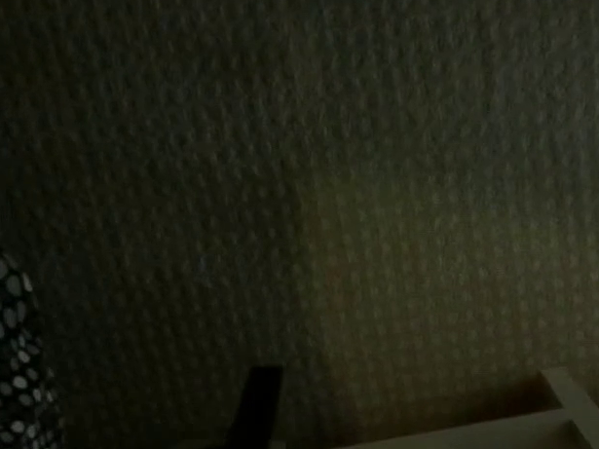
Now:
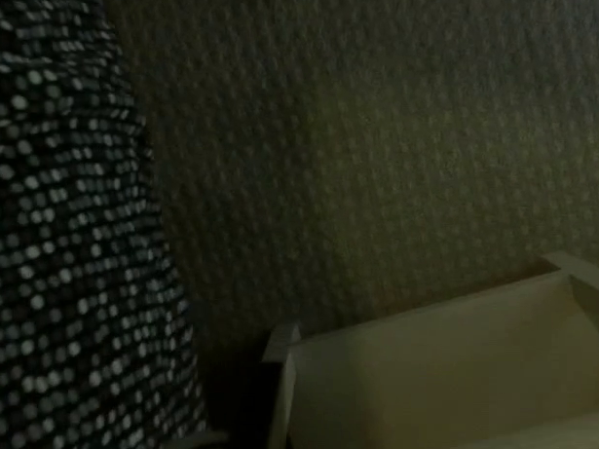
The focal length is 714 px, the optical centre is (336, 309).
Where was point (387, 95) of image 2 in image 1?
[390, 192]
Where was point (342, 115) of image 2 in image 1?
[339, 208]
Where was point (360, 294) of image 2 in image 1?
[344, 395]
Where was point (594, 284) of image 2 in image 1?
[598, 447]
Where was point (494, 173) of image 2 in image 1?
[500, 282]
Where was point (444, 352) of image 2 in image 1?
out of view
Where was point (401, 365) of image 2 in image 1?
out of view
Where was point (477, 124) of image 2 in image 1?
[487, 229]
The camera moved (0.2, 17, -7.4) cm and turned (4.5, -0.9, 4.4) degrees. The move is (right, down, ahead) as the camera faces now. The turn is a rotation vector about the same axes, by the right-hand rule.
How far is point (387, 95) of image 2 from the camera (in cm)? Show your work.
Same point in image 1: (390, 192)
Lens distortion: small
Without the rotation = (390, 192) rotated by (-4.5, 0.9, -4.4) degrees = (394, 245)
Shift in y = 245 - 95 = 150 px
Pixels from centre = 245 - 309 = -64 px
Depth = (focal length * move down - pixels from centre * move ahead) / shift = (714 * 17 - (-64) * (-7.4)) / 150 = (12138 - 473.6) / 150 = 11664.4 / 150 = 77.8 cm
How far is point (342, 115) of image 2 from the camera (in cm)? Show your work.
Same point in image 1: (339, 208)
Lens distortion: small
Without the rotation = (339, 208) rotated by (-4.5, 0.9, -4.4) degrees = (345, 264)
Shift in y = 264 - 115 = 149 px
Pixels from centre = 264 - 309 = -45 px
Depth = (focal length * move down - pixels from centre * move ahead) / shift = (714 * 17 - (-45) * (-7.4)) / 149 = (12138 - 333) / 149 = 11805 / 149 = 79.2 cm
